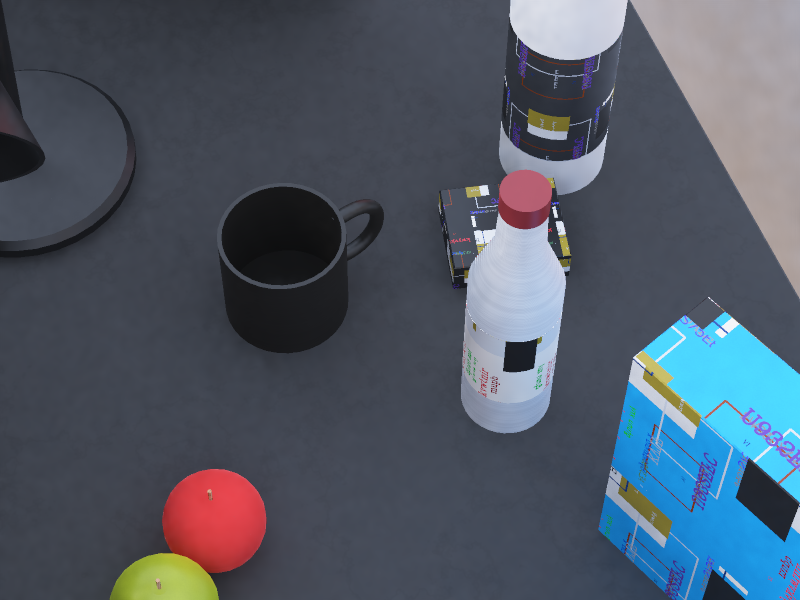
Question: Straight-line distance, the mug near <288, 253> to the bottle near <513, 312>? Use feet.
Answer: roughly 0.8 ft

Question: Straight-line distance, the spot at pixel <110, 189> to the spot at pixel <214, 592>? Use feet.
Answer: roughly 1.1 ft

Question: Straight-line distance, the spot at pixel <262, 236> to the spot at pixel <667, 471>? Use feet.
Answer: roughly 1.2 ft

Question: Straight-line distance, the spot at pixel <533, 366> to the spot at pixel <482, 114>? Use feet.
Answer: roughly 0.9 ft

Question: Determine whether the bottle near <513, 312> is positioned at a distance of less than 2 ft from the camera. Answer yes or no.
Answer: no

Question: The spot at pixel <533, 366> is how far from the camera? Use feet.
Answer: 4.0 ft, roughly.

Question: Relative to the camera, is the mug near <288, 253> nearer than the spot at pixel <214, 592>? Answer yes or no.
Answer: no

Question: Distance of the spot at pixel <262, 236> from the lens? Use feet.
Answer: About 4.4 ft.

